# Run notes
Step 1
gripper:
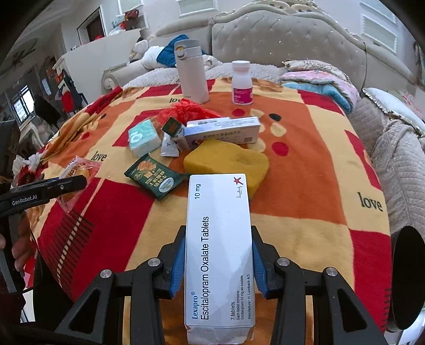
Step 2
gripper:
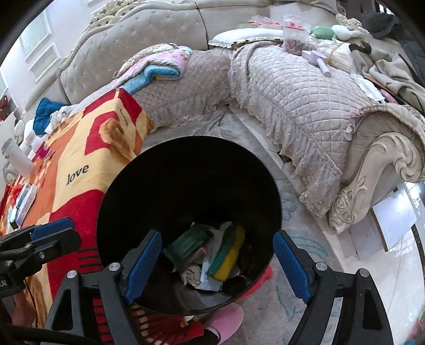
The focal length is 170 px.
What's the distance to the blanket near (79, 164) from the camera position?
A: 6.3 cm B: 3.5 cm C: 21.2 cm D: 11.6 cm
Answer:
C: 21.2 cm
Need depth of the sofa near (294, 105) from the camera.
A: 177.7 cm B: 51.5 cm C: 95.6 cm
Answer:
B: 51.5 cm
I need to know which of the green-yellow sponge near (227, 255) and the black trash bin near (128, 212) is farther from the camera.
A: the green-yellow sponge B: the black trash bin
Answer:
A: the green-yellow sponge
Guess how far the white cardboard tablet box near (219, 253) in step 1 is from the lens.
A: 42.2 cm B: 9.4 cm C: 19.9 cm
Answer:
B: 9.4 cm
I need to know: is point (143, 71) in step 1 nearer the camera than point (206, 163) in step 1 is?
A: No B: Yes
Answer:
A: No
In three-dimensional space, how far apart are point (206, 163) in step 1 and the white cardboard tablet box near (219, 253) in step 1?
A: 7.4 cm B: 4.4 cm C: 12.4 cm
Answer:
C: 12.4 cm
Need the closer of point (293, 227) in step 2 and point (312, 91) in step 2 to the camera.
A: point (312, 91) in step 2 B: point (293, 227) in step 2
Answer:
A: point (312, 91) in step 2
